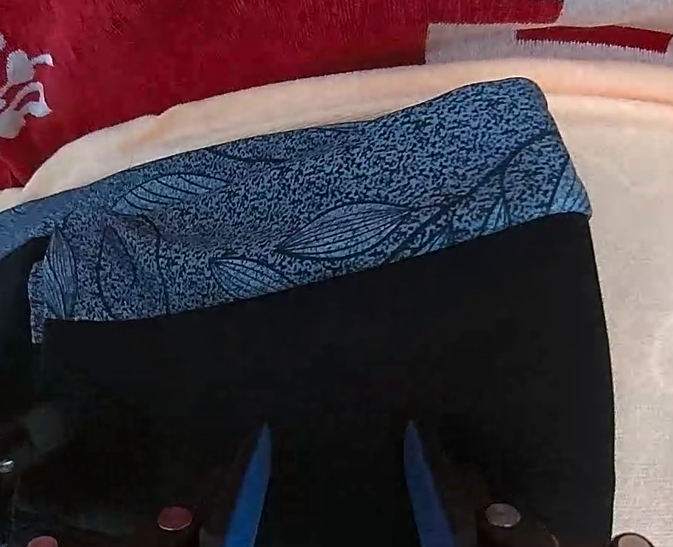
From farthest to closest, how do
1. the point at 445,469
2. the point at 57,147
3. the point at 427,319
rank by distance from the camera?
the point at 57,147, the point at 427,319, the point at 445,469

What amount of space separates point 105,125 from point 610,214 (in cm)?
28.2

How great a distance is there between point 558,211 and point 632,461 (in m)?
0.095

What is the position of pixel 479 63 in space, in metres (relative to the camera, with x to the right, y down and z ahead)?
(0.065, -0.098, 0.186)

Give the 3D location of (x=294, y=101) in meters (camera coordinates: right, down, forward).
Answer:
(-0.020, -0.083, 0.207)

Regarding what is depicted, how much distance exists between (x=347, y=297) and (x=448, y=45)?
0.420 ft

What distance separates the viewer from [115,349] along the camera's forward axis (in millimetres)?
166

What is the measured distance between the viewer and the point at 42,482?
147 mm

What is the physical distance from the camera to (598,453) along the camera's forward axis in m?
0.106

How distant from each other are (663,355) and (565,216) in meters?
0.069

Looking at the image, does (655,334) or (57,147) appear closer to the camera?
(655,334)

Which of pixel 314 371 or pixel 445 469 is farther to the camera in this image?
pixel 314 371

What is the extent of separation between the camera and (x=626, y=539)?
60 millimetres

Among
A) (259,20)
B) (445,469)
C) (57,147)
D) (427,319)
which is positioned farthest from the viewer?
(57,147)

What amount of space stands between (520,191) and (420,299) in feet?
0.162

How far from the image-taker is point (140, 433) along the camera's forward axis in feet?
0.484

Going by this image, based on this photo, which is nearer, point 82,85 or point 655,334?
point 655,334

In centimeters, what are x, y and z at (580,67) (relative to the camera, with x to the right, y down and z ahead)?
(11.3, -9.9, 17.3)

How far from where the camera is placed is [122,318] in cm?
17.0

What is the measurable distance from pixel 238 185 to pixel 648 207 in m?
0.169

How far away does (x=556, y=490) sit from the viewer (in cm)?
10.4

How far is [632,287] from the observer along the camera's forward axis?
0.485 feet

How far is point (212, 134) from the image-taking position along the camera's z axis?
0.216 meters
